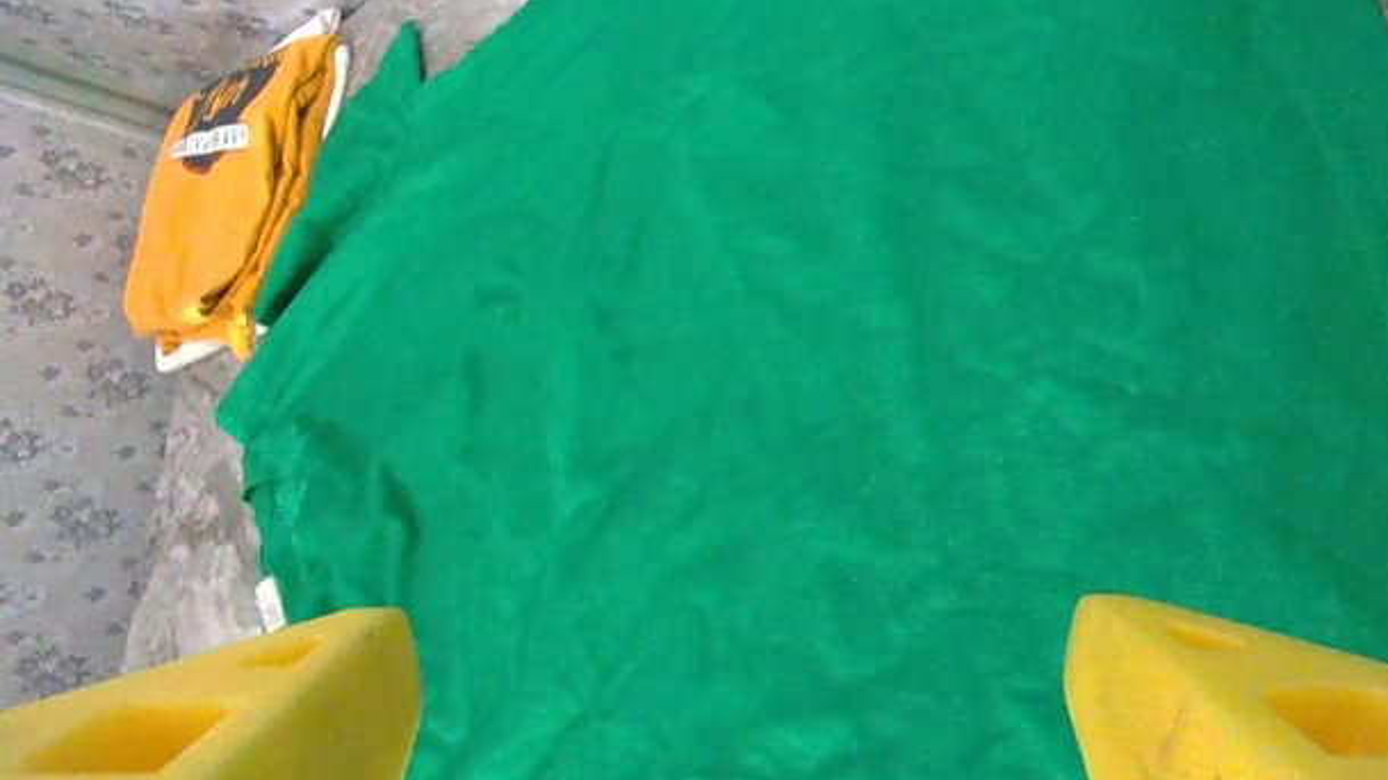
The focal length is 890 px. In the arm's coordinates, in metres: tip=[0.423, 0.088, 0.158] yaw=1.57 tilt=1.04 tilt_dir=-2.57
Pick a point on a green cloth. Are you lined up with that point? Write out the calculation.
Green cloth: at (928, 249)
Going straight down, the gripper lands at: (1181, 638)
Offset right in the picture ≈ -0.048 m
Offset up in the picture ≈ 0.106 m
Picture right, in the arm's axes = (cos(yaw), sin(yaw)) = (cos(1.57), sin(1.57)) = (0.001, 1.000)
Picture up, in the arm's axes = (-sin(yaw), cos(yaw)) = (-1.000, 0.001)
Move = offset right × picture right + offset up × picture up = -0.048 × (0.001, 1.000) + 0.106 × (-1.000, 0.001) = (-0.106, -0.048) m
Target = tip + move = (0.423, 0.088) + (-0.106, -0.048) = (0.317, 0.040) m
Distance to move = √((-0.106)² + (-0.048)²) = 0.116 m
Lined up (within 0.02 m)? 0.116 ≥ 0.02, so no
